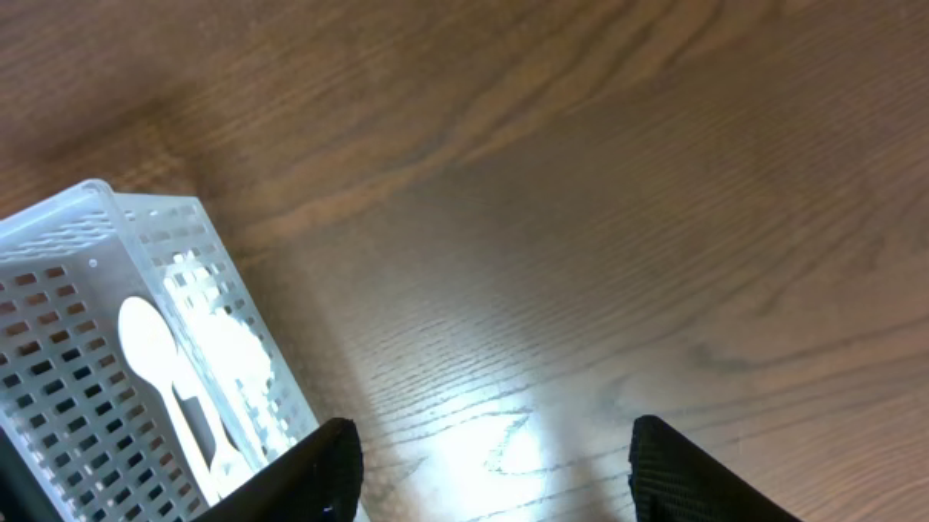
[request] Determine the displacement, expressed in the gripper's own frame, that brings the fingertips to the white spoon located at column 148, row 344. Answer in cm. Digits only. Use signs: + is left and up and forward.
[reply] 24.2, -12.0, 22.5
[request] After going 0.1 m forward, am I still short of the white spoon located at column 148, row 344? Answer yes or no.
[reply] Yes.
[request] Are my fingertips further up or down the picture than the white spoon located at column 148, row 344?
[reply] Down.
